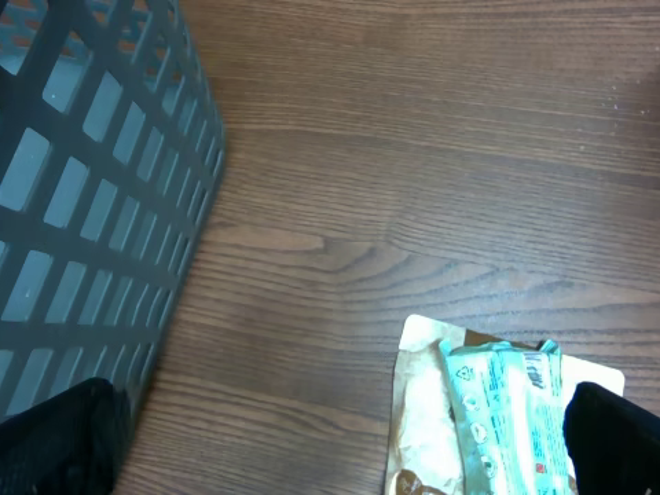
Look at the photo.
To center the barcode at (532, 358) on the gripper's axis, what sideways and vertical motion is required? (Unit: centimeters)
13.1 to the right, 12.2 down
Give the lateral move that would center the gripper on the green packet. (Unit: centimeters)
10.9 to the right
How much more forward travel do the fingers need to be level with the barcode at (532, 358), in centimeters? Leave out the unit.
16.1
